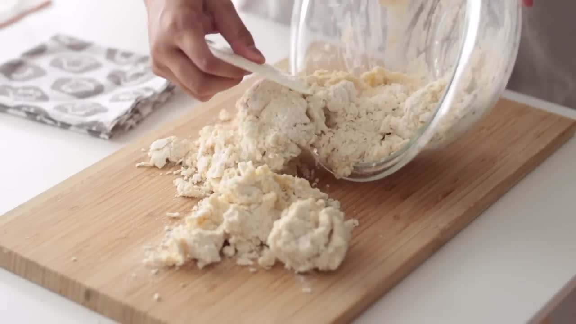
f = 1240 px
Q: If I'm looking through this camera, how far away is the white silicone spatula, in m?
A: It's 1.29 metres away.
